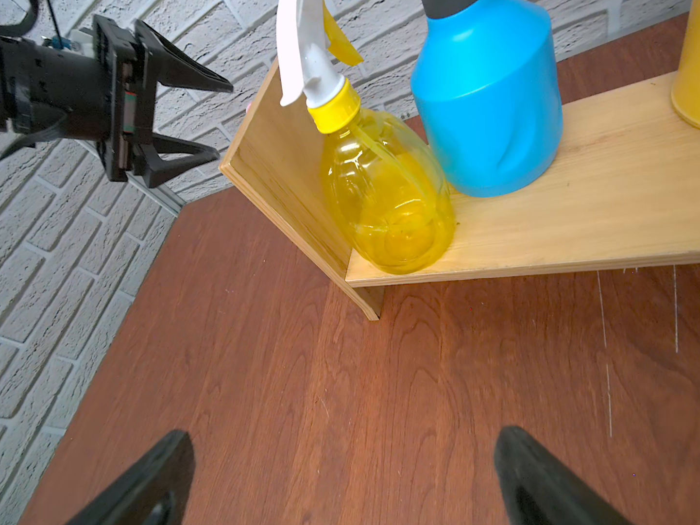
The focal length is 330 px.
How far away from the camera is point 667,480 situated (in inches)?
8.10

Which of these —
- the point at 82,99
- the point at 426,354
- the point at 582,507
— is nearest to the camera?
the point at 582,507

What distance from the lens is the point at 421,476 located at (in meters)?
0.272

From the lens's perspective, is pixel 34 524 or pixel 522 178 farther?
pixel 34 524

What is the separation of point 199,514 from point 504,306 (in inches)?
15.10

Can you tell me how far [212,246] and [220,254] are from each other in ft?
0.155

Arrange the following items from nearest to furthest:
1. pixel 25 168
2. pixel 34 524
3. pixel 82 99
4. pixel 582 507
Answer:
pixel 582 507 < pixel 82 99 < pixel 34 524 < pixel 25 168

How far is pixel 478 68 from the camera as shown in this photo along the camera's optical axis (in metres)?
0.201

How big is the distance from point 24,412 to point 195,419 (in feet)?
1.370

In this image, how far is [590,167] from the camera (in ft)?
0.806

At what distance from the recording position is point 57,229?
0.656 metres

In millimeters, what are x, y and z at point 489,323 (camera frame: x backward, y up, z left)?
(-309, -54, -131)

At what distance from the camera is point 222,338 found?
0.498 metres

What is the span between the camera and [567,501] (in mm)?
67

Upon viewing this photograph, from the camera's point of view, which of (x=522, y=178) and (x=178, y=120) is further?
(x=178, y=120)

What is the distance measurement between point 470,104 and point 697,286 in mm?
215

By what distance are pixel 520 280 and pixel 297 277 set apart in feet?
0.965

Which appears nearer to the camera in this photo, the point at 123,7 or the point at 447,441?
the point at 447,441

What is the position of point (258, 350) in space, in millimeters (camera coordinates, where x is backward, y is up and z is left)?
(-445, -112, 126)

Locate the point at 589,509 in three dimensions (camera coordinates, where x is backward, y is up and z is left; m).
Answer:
(-0.063, -0.044, -0.045)

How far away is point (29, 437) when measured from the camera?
0.588 meters

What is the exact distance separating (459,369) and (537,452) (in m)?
0.237

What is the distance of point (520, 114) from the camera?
0.715 feet
